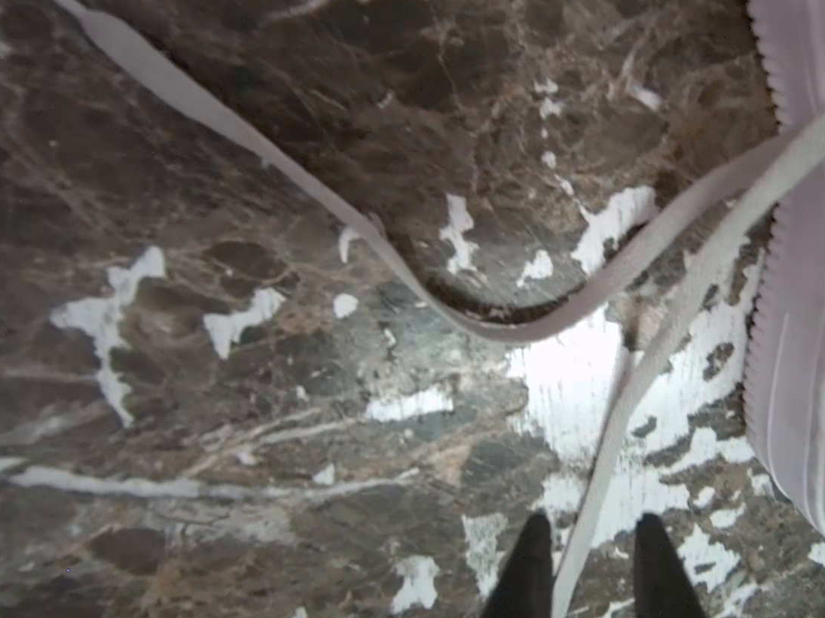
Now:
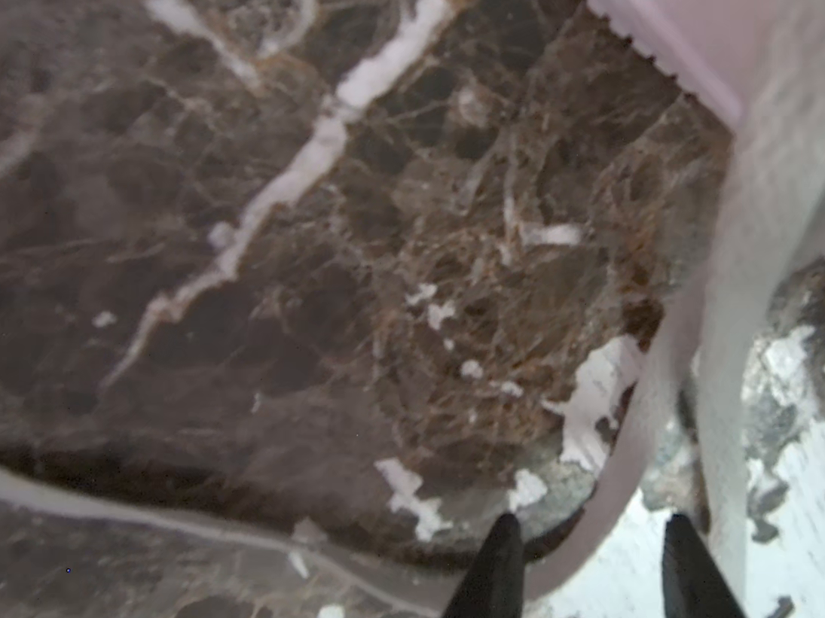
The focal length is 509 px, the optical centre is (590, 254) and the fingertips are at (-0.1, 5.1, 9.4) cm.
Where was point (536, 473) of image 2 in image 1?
[550, 257]
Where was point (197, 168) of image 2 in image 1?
out of view
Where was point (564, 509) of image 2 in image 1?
[554, 293]
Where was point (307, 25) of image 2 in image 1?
out of view
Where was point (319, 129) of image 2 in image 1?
out of view
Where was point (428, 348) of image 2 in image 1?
[529, 128]
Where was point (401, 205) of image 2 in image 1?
[566, 18]
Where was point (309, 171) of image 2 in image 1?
out of view
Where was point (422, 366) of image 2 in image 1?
[518, 139]
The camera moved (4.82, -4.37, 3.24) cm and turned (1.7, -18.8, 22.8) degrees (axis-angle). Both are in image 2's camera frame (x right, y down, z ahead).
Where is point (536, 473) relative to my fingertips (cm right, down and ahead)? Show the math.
In image 1: (550, 257)
Lens distortion: small
Corrected for the turn = (550, 257) rotated by (-1.7, 18.8, -22.8) degrees = (723, 254)
Shift in y = 254 - 473 = -219 px
Pixels from centre = 254 - 254 = 0 px
Depth = (focal length * move down - pixels from centre * move ahead) / shift = (509 * (-4.37) - 0 * 3.24) / (-219) = (-2224.33 - 0) / (-219) = -2224.33 / (-219) = 10.2 cm
Right of the camera: about -1.1 cm
Down from the camera: about 4.1 cm
From the fingertips = (right, down, depth) - fingertips = (-1.1, 4.1, 10.2) - (-0.1, 5.1, 9.4) = (-1.0, -1.0, 0.8) cm
Would closing now pinch that exact spot? maybe
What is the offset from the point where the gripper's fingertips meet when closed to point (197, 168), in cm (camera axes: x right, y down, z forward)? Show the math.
In image 1: out of view, so can't triangulate
Estimated depth: about 8.7 cm
Right of the camera = (x - centre x) * depth / focal length = (197 - 590) * 8.7 / 509 = -6.7 cm
Down from the camera = (y - centre y) * depth / focal length = (168 - 254) * 8.7 / 509 = -1.5 cm
From the fingertips = (right, down, depth) - fingertips = (-6.7, -1.5, 8.7) - (-0.1, 5.1, 9.4) = (-6.6, -6.6, -0.7) cm
Would closing now pinch that exact spot? no
